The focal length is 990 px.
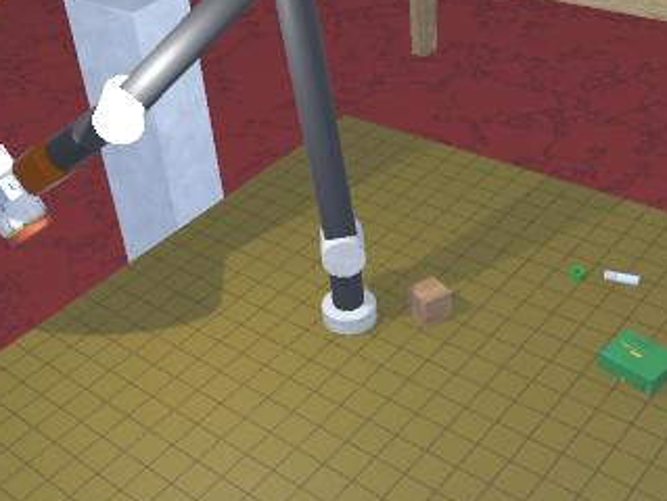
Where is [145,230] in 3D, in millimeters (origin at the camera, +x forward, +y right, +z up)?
(2799, -536, 57)

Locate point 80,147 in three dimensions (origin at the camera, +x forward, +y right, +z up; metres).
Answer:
(1.245, -0.323, 0.132)

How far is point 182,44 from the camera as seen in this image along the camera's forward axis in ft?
3.87

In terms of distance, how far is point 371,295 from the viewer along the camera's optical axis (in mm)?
1513

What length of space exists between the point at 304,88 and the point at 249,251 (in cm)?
48.3

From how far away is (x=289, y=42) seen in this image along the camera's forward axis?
1.23 metres

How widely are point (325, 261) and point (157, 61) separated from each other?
1.295 feet

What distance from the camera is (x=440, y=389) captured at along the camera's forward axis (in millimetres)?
1392

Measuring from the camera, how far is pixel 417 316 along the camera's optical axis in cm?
151.1

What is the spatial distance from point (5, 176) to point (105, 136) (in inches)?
8.73

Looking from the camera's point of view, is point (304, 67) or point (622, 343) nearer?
point (304, 67)

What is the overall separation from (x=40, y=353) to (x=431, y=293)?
605 mm

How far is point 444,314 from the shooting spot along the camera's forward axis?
1.50 metres

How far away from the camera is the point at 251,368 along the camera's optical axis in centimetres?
145.6

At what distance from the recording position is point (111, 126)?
1.20 m
